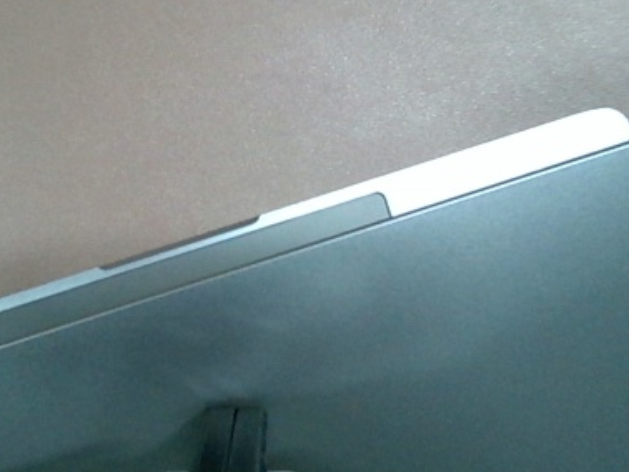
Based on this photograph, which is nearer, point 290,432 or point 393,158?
point 290,432

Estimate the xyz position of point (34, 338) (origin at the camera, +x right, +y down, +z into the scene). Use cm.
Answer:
(-7.0, 2.6, 15.8)

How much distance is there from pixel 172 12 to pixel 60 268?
0.092 meters

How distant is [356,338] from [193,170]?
3.24 inches

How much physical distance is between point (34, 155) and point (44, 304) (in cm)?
4.9

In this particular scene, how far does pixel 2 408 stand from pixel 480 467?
12.4cm

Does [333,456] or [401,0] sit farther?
[401,0]

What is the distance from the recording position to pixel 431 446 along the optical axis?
0.563 ft

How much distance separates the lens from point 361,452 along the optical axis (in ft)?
0.559

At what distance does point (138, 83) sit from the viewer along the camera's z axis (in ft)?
0.677

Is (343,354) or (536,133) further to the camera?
(536,133)

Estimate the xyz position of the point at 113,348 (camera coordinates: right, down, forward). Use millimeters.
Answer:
(-50, 28, 160)

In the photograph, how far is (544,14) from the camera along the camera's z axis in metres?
0.216

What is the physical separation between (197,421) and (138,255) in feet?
0.217

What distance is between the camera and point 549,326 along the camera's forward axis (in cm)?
16.7

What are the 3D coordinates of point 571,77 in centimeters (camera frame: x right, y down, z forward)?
(8.6, -5.3, 21.8)

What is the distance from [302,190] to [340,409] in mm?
75

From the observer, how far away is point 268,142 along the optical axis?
21.1 cm

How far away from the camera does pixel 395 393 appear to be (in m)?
0.168

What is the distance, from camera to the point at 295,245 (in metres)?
0.206

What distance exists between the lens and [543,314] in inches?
6.56
